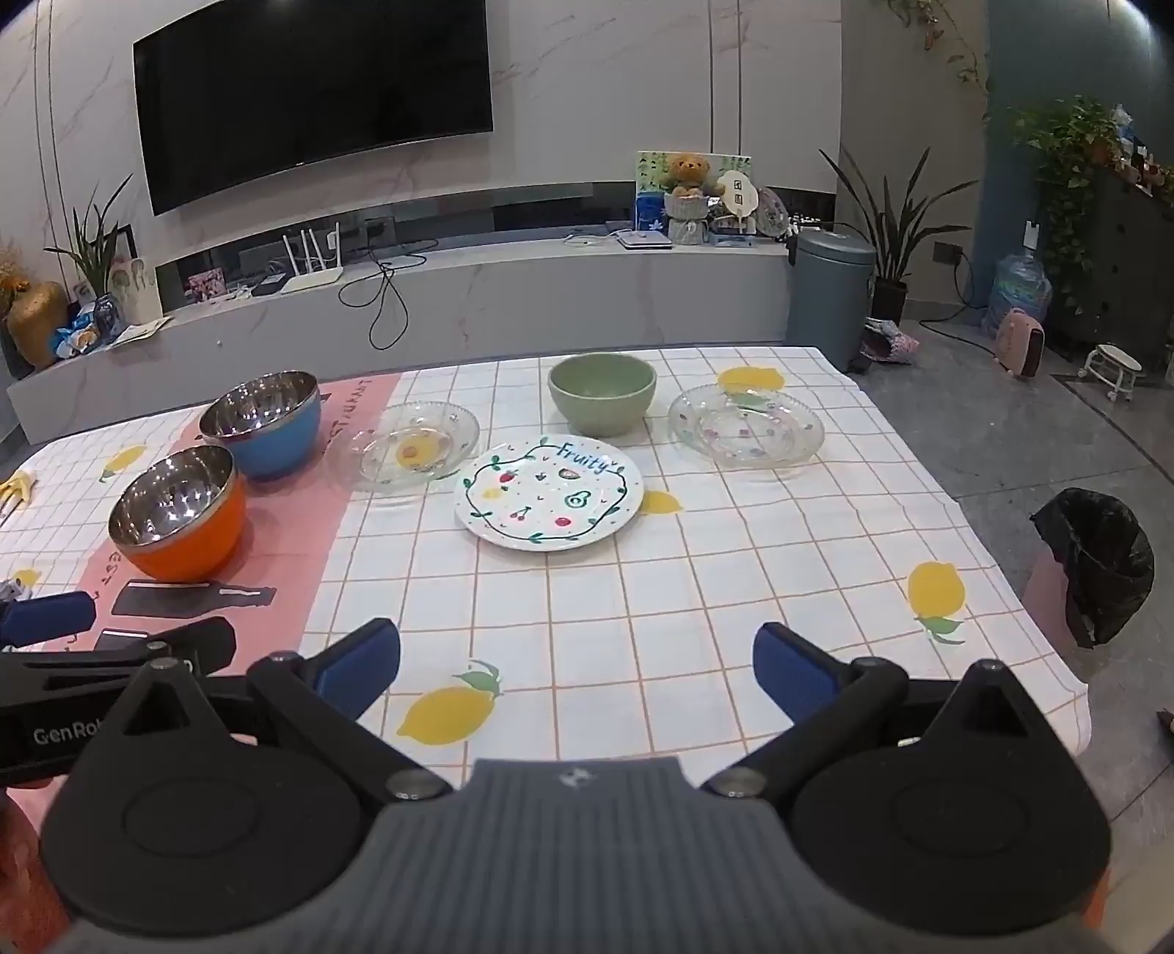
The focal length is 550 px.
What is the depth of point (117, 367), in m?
1.401
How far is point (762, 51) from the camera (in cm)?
126.7
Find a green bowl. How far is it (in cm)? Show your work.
Position in the image: (601, 409)
Edges: (552, 395), (653, 395)
Apparent span = 653 - 552 = 101 px
Actual span ≈ 8.6 cm
Distance = focal length × actual span / apparent span = 550 × 8.6 / 101 = 46.8 cm
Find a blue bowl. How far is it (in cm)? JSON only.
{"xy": [275, 432], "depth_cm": 42.5}
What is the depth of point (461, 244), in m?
1.634
